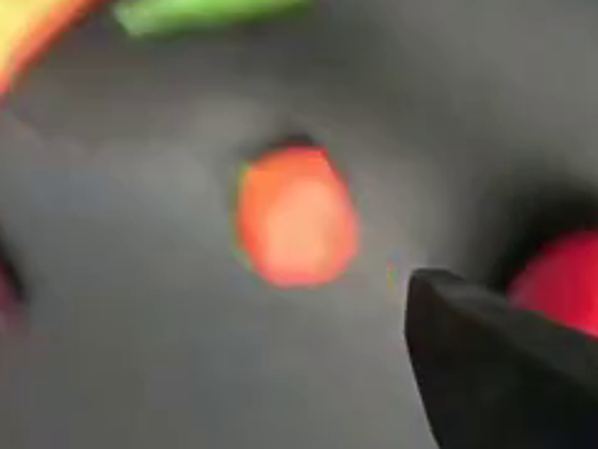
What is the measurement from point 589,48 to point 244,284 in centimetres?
11.7

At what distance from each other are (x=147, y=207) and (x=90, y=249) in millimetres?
22

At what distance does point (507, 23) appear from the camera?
0.23 m

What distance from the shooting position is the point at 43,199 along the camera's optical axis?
0.23 meters

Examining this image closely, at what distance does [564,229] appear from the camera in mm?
254

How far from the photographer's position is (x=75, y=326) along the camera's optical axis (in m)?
0.25

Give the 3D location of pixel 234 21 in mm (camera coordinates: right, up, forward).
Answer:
(-18, 57, 223)

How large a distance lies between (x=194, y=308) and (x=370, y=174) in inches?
2.62

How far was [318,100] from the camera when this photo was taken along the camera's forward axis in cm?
23.3

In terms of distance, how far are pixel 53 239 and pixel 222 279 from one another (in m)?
0.05

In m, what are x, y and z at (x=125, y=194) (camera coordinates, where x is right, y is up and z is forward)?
(-0.052, 0.009, 0.236)

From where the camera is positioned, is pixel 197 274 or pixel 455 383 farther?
pixel 197 274

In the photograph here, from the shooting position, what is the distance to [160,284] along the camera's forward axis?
246 mm

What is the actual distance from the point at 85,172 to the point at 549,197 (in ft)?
0.44

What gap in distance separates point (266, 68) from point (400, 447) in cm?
13.0

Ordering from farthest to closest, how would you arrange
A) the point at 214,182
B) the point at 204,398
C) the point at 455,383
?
1. the point at 204,398
2. the point at 214,182
3. the point at 455,383

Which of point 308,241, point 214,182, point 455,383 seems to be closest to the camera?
point 455,383

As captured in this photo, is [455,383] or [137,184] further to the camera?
[137,184]

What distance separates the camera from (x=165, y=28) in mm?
221

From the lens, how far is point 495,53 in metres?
0.23

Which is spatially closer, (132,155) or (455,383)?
(455,383)

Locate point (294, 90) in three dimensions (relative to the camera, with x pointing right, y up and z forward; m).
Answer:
(-0.002, 0.038, 0.231)

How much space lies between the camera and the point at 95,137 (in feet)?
0.75
